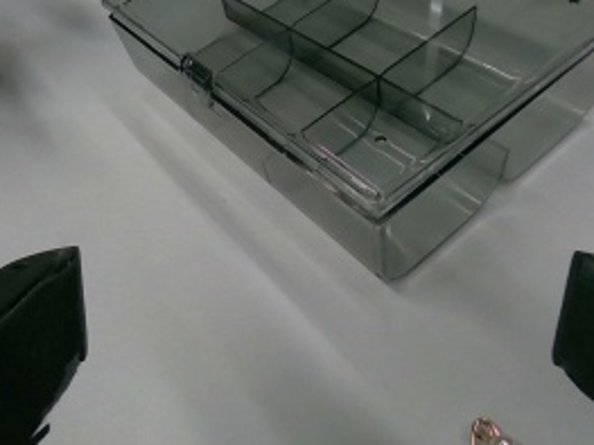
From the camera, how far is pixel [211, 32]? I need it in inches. 10.8 inches.
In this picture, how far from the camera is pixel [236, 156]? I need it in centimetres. 22.6 centimetres.
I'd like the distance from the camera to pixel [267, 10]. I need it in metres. 0.288 metres.
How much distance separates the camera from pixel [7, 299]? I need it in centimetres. 6.6 centimetres.
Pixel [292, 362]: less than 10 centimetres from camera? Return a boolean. False
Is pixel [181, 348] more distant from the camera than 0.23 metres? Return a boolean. False
